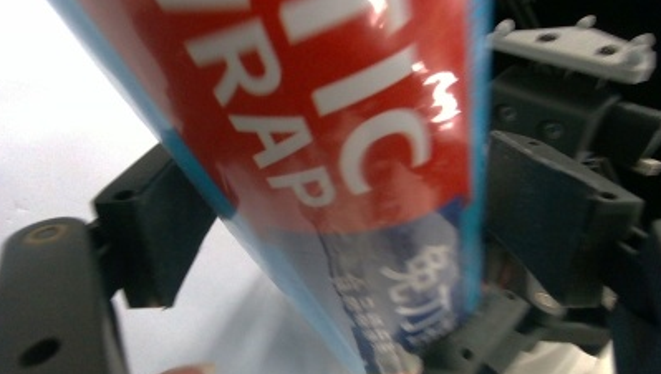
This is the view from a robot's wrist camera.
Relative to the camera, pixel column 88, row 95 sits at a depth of 189 millimeters.
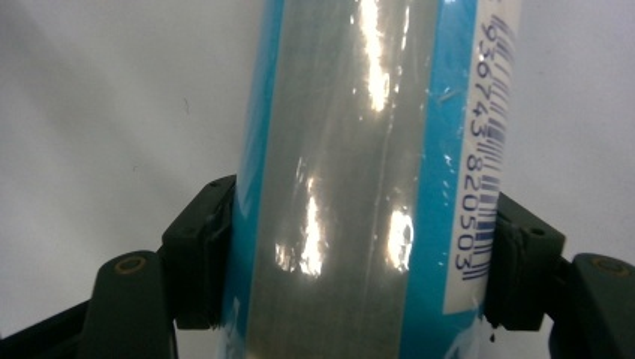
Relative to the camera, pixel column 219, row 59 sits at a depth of 117 millimeters.
